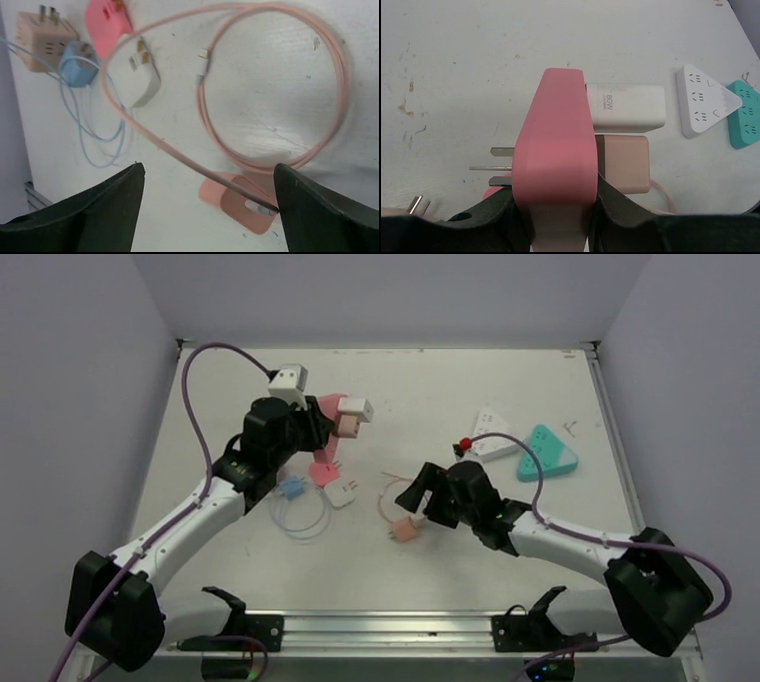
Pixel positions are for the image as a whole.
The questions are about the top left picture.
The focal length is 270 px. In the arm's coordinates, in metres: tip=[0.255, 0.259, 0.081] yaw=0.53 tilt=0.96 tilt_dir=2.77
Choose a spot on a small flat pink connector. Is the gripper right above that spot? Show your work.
Small flat pink connector: pixel (236, 205)
Where the gripper would land: (269, 151)
Offset right in the picture ≈ -0.003 m
Offset up in the picture ≈ -0.033 m
Picture right, in the arm's axes = (cos(yaw), sin(yaw)) = (cos(0.53), sin(0.53)) = (0.863, 0.506)
Picture up, in the arm's axes = (-sin(yaw), cos(yaw)) = (-0.506, 0.863)
Move = offset right * picture right + offset up * picture up = -0.003 * (0.863, 0.506) + (-0.033) * (-0.506, 0.863) = (0.014, -0.030) m
Target = tip + move = (0.255, 0.259) + (0.014, -0.030) = (0.269, 0.229) m
Length of the move = sqrt(0.014^2 + (-0.030)^2) = 0.033 m
Lined up (within 0.02 m)? 0.033 >= 0.02, so no
